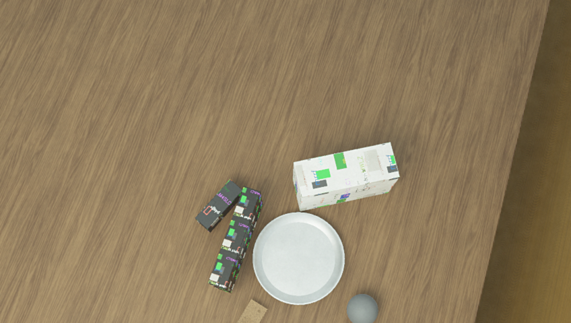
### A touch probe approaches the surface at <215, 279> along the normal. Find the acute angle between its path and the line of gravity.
about 0 deg

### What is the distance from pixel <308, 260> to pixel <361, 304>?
about 5 inches

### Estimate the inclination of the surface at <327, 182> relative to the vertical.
about 90 deg

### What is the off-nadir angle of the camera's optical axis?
about 16 deg

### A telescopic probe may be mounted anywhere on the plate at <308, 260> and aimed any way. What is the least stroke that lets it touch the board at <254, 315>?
about 1 inch

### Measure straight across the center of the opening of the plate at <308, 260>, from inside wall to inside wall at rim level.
about 7 inches

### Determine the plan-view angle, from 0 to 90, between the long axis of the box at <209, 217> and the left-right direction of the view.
about 49 deg

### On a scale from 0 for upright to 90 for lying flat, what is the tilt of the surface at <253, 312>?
about 90 deg

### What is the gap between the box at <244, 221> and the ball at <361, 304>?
about 8 inches

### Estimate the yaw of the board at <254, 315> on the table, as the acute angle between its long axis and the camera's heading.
about 31 deg

